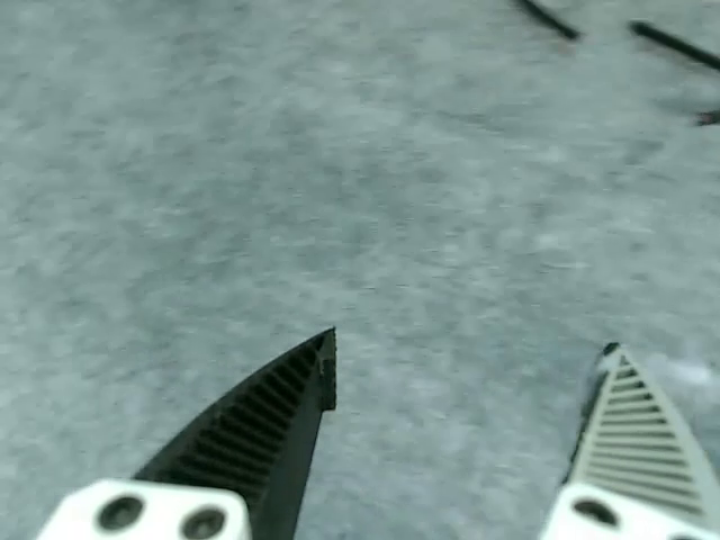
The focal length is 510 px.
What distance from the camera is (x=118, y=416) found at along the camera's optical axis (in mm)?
221

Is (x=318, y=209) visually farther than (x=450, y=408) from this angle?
Yes

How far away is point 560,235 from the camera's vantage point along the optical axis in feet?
0.631

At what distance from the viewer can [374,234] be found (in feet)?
0.680

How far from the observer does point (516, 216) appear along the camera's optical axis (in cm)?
19.6

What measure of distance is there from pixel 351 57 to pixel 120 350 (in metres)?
0.162

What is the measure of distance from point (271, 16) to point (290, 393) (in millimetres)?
185

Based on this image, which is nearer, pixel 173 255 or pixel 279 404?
pixel 279 404

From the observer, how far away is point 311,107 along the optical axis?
21.9 centimetres

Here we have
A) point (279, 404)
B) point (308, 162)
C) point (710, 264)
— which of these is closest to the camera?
point (279, 404)

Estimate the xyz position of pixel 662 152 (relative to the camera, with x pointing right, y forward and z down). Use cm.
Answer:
(11.2, 18.9, -4.4)

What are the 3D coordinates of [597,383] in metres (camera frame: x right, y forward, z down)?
(0.049, 0.104, 0.023)

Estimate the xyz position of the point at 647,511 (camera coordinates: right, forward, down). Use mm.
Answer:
(38, 67, 32)

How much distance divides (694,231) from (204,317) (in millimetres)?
193

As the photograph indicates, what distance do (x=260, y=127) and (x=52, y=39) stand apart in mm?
121

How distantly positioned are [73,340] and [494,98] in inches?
8.24

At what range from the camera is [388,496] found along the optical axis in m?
0.194

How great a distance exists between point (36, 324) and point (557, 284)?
22.7cm

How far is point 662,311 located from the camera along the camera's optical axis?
182mm

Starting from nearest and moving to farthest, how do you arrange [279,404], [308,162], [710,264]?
1. [279,404]
2. [710,264]
3. [308,162]

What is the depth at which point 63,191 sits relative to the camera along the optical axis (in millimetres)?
238

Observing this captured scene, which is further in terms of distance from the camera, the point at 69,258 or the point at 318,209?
the point at 69,258

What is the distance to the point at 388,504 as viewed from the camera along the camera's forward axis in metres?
0.194
